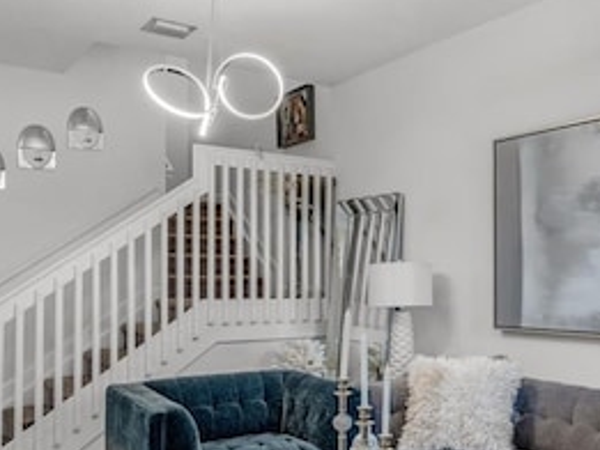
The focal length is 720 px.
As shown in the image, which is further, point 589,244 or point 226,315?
point 226,315

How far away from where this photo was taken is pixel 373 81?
17.4 ft

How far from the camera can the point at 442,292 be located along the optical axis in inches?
175

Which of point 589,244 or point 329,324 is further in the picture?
point 329,324

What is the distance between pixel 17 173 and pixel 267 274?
190 cm

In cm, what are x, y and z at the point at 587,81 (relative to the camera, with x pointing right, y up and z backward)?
(146, 73, -350)

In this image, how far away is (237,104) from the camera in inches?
267

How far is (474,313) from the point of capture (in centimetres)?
417

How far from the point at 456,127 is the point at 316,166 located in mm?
1564

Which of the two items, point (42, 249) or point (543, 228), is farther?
point (42, 249)

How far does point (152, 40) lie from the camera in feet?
16.1

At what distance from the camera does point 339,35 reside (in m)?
4.57

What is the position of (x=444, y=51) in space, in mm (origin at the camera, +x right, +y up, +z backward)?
(930, 1087, -4527)

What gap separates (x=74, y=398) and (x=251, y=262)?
1458mm

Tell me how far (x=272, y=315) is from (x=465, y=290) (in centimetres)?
167

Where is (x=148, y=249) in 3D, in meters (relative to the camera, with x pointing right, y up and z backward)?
(-0.96, -0.18, -5.00)

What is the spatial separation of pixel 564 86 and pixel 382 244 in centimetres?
182

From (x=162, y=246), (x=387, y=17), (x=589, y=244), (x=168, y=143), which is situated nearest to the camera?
(x=589, y=244)

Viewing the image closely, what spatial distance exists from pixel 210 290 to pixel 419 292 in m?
1.63

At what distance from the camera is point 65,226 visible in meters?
5.72

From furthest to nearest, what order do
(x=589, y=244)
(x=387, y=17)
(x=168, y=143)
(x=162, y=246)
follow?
1. (x=168, y=143)
2. (x=162, y=246)
3. (x=387, y=17)
4. (x=589, y=244)

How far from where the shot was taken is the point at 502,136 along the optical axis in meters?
3.99

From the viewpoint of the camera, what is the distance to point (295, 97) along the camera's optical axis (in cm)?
620
